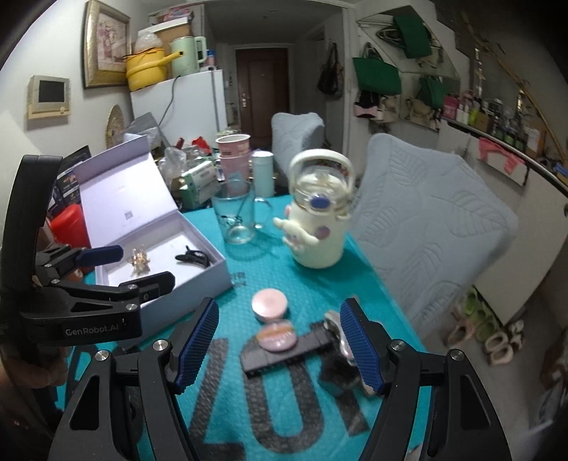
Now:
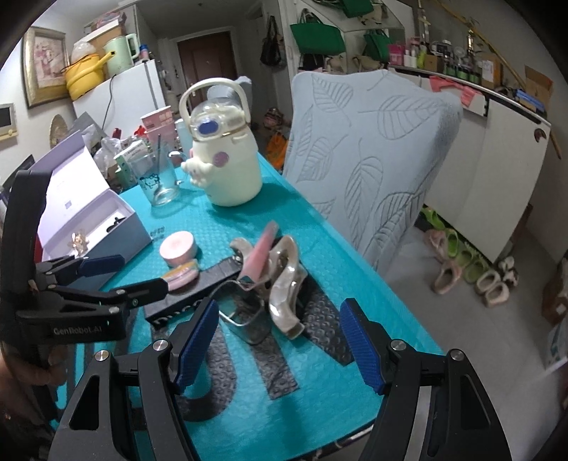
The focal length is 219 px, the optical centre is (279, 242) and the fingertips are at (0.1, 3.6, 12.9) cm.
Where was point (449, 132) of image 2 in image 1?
[503, 249]
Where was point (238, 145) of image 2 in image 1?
[339, 223]
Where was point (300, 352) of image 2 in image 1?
[371, 405]
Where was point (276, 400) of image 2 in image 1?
[351, 438]
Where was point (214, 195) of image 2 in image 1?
[303, 257]
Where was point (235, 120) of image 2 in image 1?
[342, 199]
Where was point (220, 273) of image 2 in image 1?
[316, 340]
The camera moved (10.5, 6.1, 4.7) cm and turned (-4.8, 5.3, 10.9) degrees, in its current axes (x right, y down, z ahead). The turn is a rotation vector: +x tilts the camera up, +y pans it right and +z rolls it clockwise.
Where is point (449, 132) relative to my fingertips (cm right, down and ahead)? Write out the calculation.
Same point in image 1: (503, 249)
Lens distortion: too large to triangulate
Depth ≈ 17.2 cm
Right of the camera ≈ 19.8 cm
Down from the camera ≈ -12.8 cm
From the fingertips = (right, down, depth) - fingertips = (19.8, -12.8, 17.2) - (0.1, 3.6, 12.9) = (19.7, -16.4, 4.3) cm
Is that point where the fingertips would close? no
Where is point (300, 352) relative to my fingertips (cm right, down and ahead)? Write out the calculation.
Same point in image 1: (371, 405)
Lens distortion: too large to triangulate
Depth ≈ 16.5 cm
Right of the camera ≈ 1.8 cm
Down from the camera ≈ 9.2 cm
From the fingertips = (right, down, depth) - fingertips = (1.8, 9.2, 16.5) - (0.1, 3.6, 12.9) = (1.7, 5.6, 3.6) cm
Is that point where the fingertips would close? no
